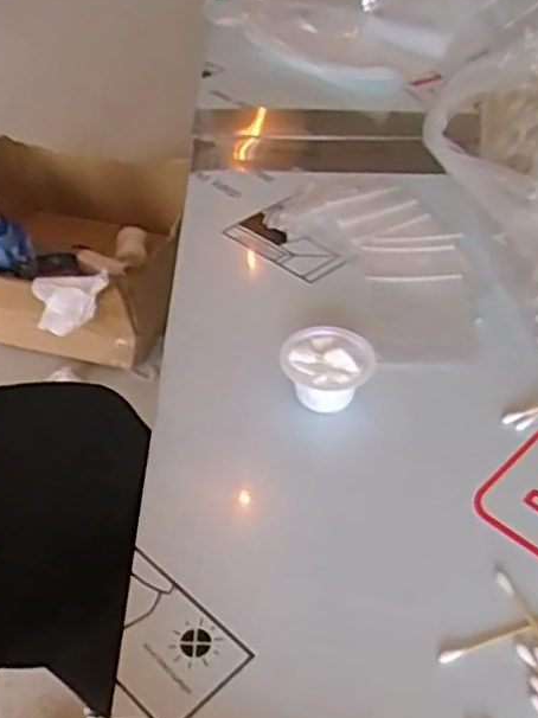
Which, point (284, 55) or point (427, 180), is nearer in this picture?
point (427, 180)

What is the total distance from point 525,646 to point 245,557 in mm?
138

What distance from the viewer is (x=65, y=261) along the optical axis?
1.29m

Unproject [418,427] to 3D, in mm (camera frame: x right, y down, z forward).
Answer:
(86, 39, 432)

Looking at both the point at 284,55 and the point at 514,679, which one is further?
the point at 284,55

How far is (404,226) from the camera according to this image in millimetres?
571

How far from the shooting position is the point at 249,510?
0.39 m

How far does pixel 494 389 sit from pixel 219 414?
0.550 feet

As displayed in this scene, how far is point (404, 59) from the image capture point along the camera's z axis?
2.616ft

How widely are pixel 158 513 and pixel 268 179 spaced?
1.136ft

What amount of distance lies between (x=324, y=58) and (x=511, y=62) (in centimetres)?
28.8

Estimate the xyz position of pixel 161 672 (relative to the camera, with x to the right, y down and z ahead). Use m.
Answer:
(-0.047, 0.138, 0.329)

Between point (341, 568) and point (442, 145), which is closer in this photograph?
point (341, 568)

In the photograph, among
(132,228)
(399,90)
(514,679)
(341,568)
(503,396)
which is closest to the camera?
(514,679)

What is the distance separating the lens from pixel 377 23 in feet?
2.79

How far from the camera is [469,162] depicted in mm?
523

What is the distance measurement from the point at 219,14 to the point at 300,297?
503mm

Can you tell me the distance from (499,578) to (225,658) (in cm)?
13.6

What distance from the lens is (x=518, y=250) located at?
0.52 m

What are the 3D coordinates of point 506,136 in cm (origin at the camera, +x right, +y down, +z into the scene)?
(20.8, -19.4, 66.7)

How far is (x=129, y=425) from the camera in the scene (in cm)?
43.8

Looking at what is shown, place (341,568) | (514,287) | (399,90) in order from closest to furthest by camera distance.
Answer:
1. (341,568)
2. (514,287)
3. (399,90)

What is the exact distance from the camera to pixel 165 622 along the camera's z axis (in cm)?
34.6
